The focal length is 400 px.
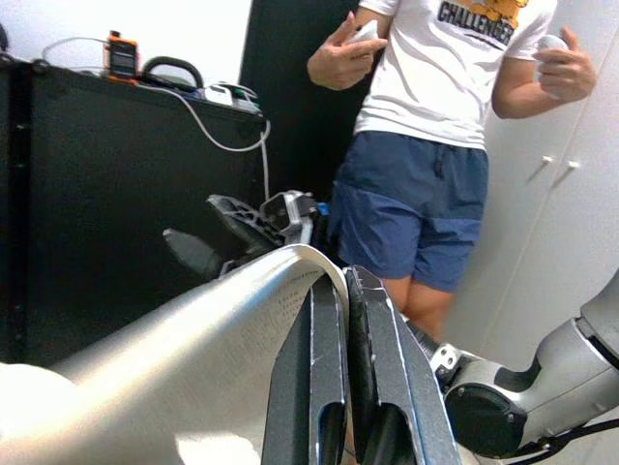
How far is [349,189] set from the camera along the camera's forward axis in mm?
1000

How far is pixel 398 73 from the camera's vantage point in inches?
37.69

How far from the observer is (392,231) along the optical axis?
37.04 inches

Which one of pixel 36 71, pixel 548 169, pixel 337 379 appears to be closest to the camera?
pixel 337 379

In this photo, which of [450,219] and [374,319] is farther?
[450,219]

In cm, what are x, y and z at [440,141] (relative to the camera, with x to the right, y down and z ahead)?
(31.4, -21.2, 94.3)

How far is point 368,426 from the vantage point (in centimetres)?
6.5

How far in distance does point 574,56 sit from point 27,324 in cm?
125.7

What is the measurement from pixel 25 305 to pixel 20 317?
28mm

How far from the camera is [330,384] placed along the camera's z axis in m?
0.065

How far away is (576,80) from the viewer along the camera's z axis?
756mm

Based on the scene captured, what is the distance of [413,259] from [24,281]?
880 millimetres

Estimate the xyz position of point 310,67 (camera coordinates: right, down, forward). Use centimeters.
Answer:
(0.3, -36.5, 88.3)

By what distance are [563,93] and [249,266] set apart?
0.909 metres

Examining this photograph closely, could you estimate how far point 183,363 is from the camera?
99 mm

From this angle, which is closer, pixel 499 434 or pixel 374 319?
pixel 374 319

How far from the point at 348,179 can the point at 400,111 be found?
20.6cm

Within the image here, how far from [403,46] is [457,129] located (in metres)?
0.242

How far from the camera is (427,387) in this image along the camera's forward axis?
0.068 meters

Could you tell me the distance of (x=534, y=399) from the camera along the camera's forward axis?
316 millimetres

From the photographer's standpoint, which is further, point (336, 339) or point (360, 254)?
point (360, 254)

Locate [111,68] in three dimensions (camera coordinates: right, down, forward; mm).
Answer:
(-457, -374, 909)

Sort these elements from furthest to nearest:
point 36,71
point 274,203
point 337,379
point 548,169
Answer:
point 548,169 → point 36,71 → point 274,203 → point 337,379
